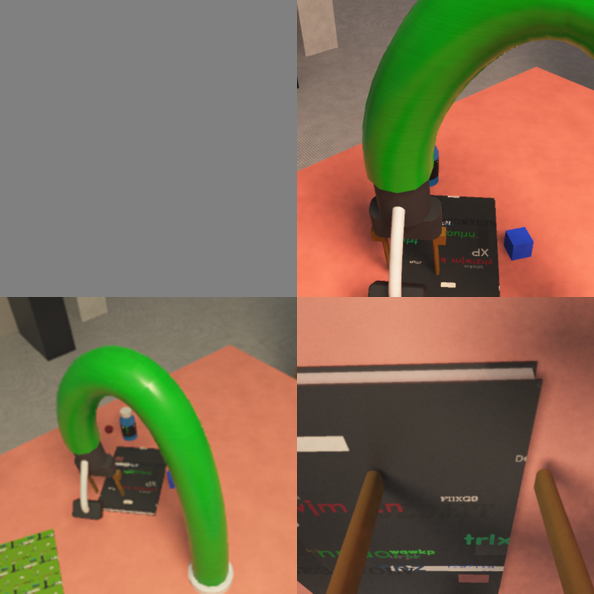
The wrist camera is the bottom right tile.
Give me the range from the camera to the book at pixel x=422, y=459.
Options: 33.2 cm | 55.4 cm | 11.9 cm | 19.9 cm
11.9 cm
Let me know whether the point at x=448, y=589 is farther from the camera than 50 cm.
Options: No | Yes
No
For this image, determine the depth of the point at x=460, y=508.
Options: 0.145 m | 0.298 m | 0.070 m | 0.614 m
0.145 m
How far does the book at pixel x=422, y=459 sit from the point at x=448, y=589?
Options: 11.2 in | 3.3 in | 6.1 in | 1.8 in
6.1 in
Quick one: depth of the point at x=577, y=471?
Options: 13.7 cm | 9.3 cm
13.7 cm
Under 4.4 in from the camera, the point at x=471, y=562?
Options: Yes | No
No
